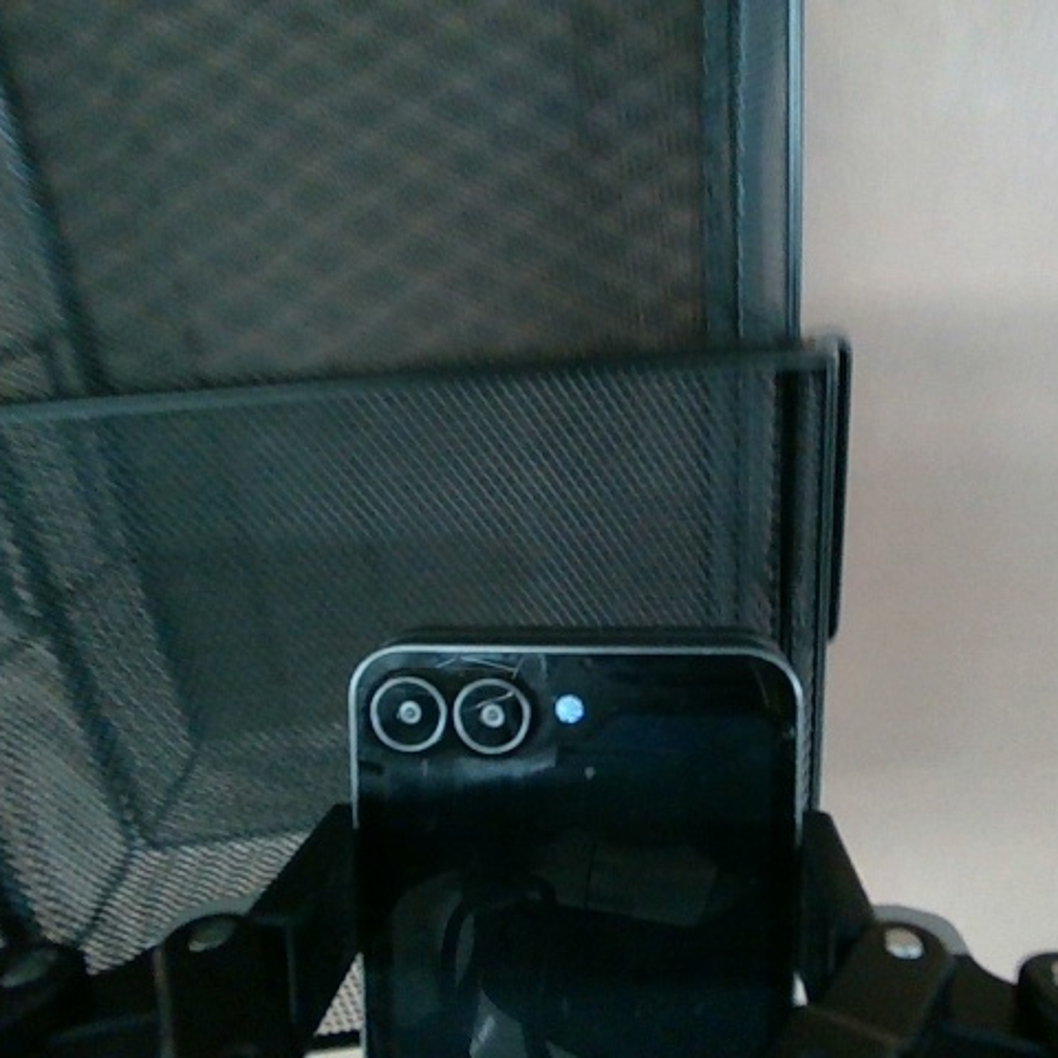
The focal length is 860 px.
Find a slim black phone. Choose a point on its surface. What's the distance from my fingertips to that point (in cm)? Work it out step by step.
Where the fingertips would meet: at (588, 843), depth ≈ 16.4 cm
Slim black phone: at (578, 810), depth ≈ 13.8 cm
Ahead = object depth − fingertip depth = 13.8 − 16.4 = -2.6 cm
Right of the fingertips ≈ 0.0 cm
Down from the fingertips ≈ -1.5 cm
Distance = √(ahead² + right² + down²) = √((-2.6)² + 0.0² + (-1.5)²) = 3.0 cm
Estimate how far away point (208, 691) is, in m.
0.37
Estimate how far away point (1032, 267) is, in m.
0.35
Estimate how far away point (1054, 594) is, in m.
0.41
